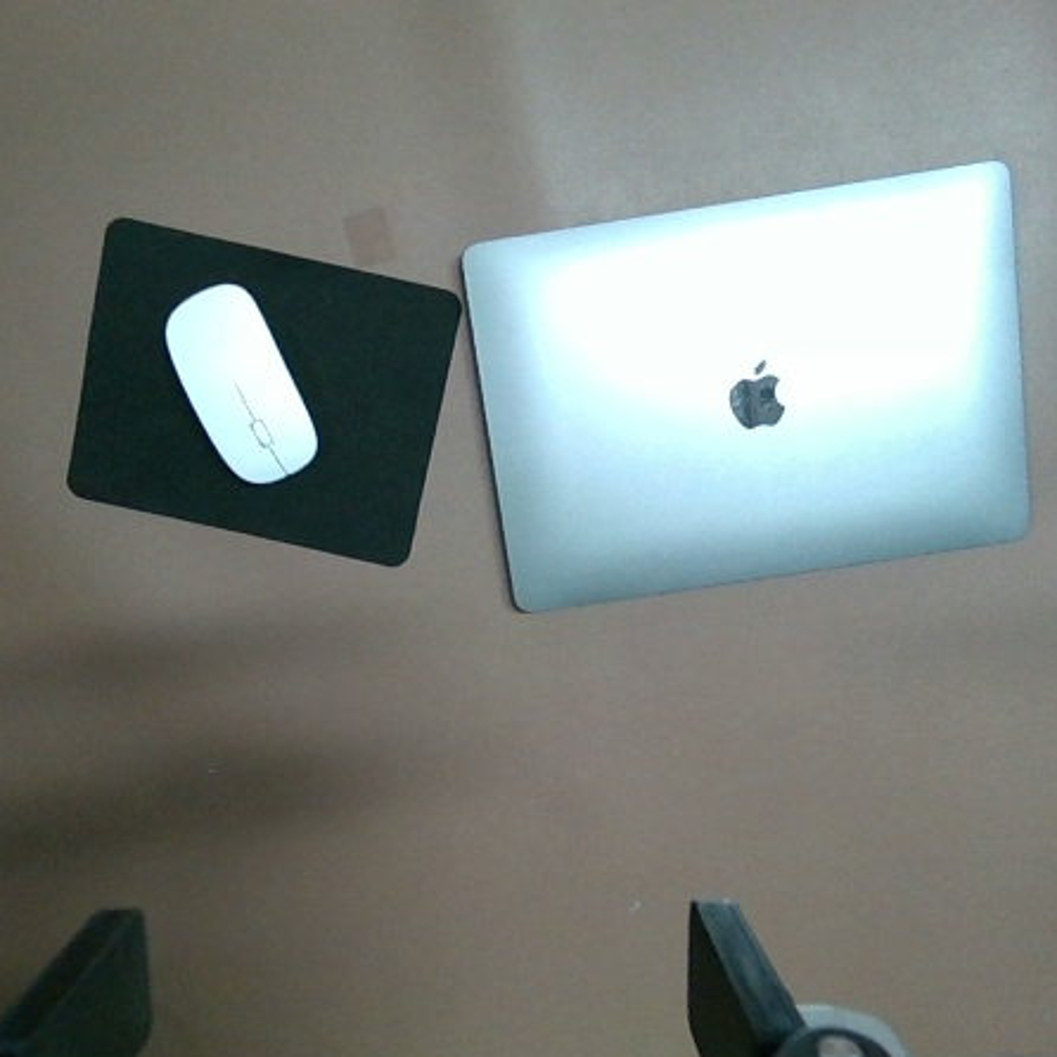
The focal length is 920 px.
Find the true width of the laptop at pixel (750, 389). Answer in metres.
Best guess: 0.21 m.
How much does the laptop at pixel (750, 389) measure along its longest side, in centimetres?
30 cm or so.
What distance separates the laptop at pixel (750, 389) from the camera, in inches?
Maybe 20 in.
